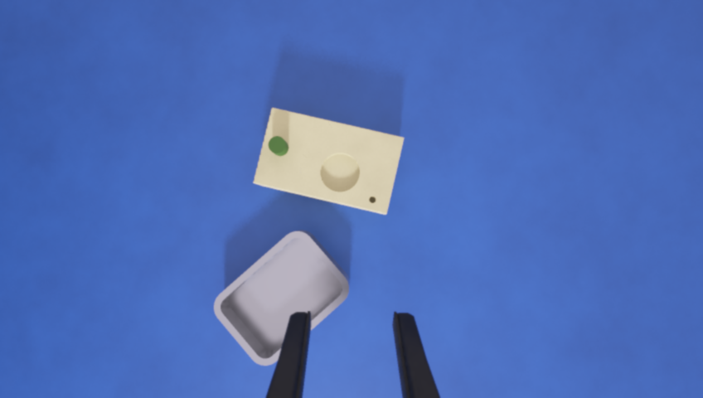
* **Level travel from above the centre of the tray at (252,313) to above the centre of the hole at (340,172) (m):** 0.103 m
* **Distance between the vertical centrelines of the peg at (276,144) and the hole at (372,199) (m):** 0.079 m
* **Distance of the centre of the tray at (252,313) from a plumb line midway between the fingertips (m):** 0.061 m
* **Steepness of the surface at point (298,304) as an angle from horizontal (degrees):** 0°
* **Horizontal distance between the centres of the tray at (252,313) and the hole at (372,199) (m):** 0.100 m
